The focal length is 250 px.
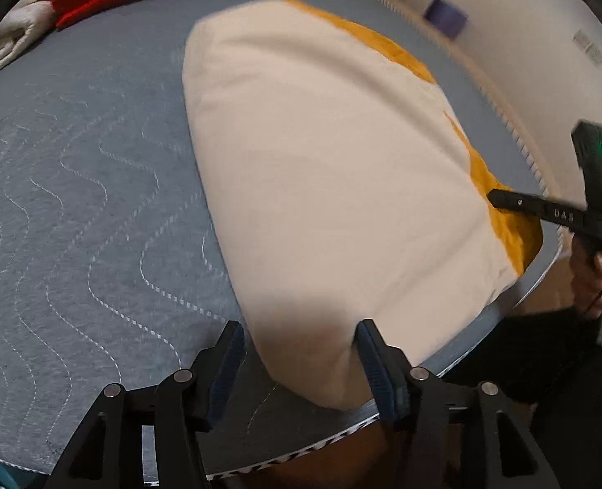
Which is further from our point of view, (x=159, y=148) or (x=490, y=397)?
(x=159, y=148)

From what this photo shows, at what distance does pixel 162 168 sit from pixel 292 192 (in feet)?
0.446

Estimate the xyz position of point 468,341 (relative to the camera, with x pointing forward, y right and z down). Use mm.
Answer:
(234, 196, 110)

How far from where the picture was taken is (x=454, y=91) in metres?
0.517

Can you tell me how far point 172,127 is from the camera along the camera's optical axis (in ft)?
0.724

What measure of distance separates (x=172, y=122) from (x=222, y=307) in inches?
7.89

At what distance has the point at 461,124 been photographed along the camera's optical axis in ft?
1.451

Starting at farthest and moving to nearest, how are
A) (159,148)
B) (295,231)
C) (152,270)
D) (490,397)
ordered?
1. (159,148)
2. (152,270)
3. (295,231)
4. (490,397)

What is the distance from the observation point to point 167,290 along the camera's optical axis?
171 millimetres

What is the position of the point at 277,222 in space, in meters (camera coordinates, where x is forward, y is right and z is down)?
(0.146, -0.014, -0.013)

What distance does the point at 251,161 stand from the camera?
151 mm

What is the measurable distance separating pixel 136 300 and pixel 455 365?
12.51 inches

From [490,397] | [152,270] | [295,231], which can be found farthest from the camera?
[152,270]

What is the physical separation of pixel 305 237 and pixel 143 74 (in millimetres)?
333

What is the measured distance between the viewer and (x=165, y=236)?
18.3 centimetres

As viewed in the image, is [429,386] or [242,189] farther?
[242,189]

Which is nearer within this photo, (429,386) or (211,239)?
(429,386)

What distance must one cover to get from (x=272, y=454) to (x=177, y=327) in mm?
135

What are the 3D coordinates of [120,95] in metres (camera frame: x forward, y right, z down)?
(0.219, -0.226, -0.192)

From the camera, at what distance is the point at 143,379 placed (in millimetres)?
144

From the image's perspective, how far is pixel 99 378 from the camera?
134 millimetres

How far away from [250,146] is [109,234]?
14.6 centimetres

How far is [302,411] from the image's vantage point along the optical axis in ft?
0.592
